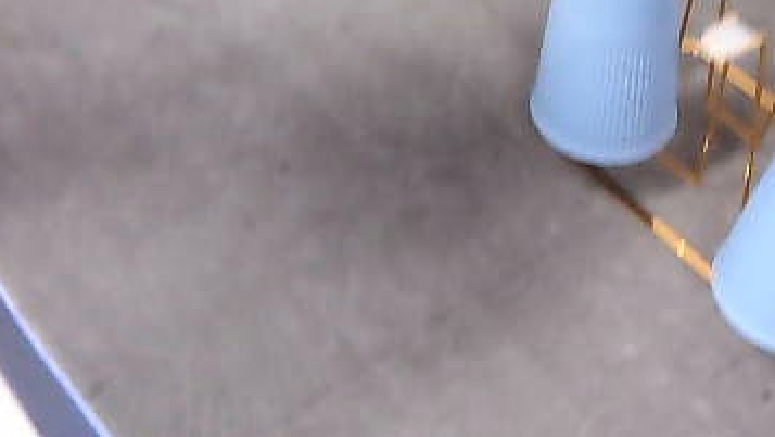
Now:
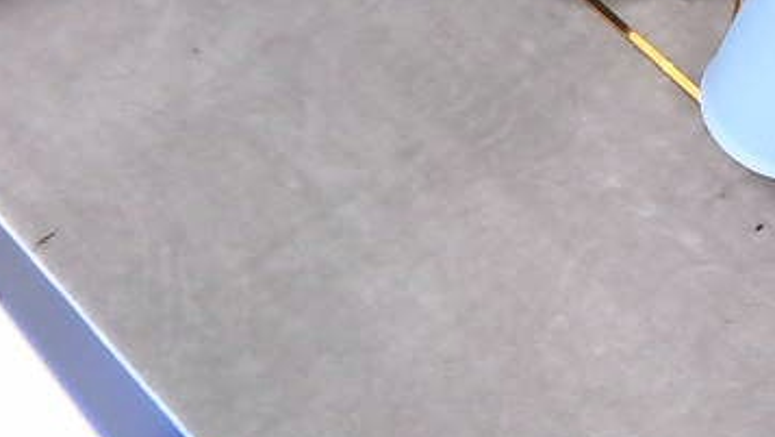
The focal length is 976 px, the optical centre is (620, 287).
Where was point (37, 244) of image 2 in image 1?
[90, 395]
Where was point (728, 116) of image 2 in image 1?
[737, 293]
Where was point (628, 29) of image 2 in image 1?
[647, 215]
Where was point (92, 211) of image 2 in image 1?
[143, 366]
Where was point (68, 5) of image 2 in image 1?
[140, 180]
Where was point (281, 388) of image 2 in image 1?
out of view
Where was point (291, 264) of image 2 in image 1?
[324, 419]
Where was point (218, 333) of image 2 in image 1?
out of view
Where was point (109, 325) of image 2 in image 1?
out of view
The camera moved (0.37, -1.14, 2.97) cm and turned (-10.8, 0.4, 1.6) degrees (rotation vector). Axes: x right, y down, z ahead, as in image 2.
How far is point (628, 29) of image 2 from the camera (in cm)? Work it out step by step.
Same point in image 1: (647, 215)
Lens distortion: small
Corrected for the turn = (647, 215) rotated by (10.8, -0.4, -1.6) degrees = (636, 25)
Shift in x = 636 - 628 = 8 px, too small to triangulate
Depth by eye ≈ 51.2 cm
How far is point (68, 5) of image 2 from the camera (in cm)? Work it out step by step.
Same point in image 1: (140, 180)
Lens distortion: small
Corrected for the turn = (140, 180) rotated by (10.8, -0.4, -1.6) degrees = (107, 1)
Shift in x = 107 - 68 = 39 px
Pixels from centre = 107 - 620 = -513 px
Depth = (focal length * move right - pixels from centre * move ahead) / shift = (976 * 0.37 - (-513) * 2.97) / 39 = (361.12 - (-1523.61)) / 39 = 1884.73 / 39 = 48.3 cm
